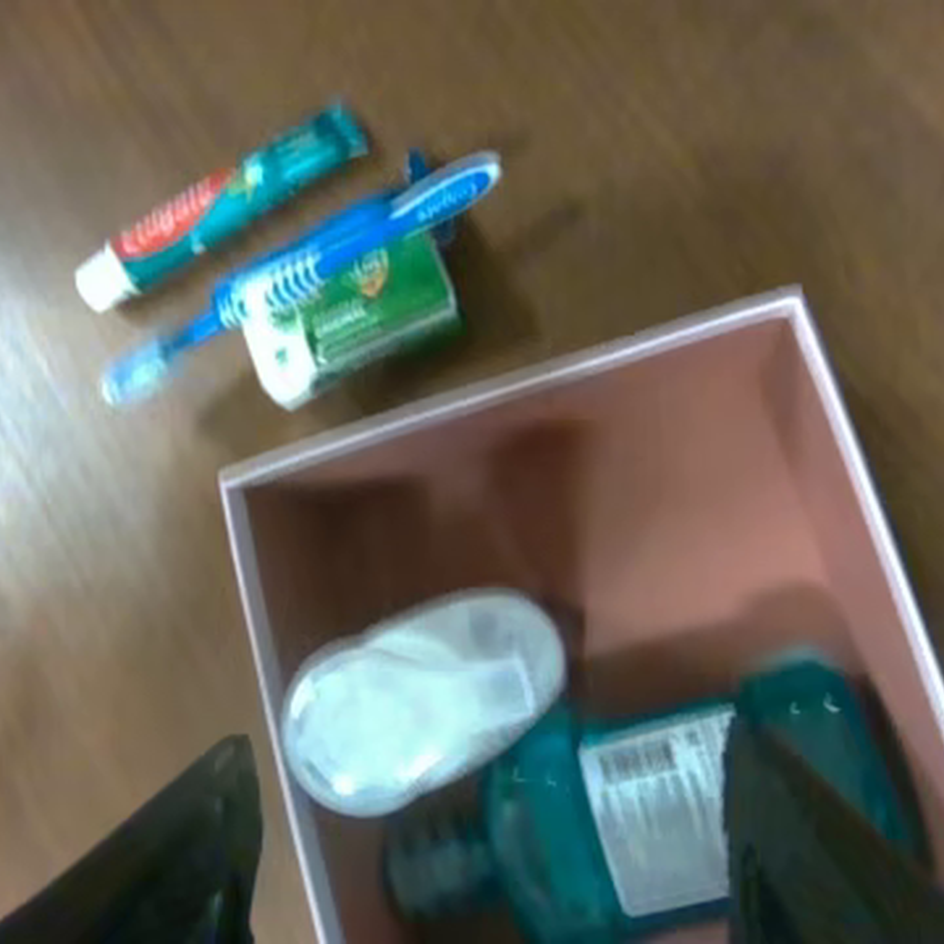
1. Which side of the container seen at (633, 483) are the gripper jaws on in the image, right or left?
left
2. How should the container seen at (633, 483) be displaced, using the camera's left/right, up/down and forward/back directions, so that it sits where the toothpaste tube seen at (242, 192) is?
0.167 metres to the left; 0.130 metres up; 0.038 metres forward
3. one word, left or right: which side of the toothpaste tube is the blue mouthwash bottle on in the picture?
right
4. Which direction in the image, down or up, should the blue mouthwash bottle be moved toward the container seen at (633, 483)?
up
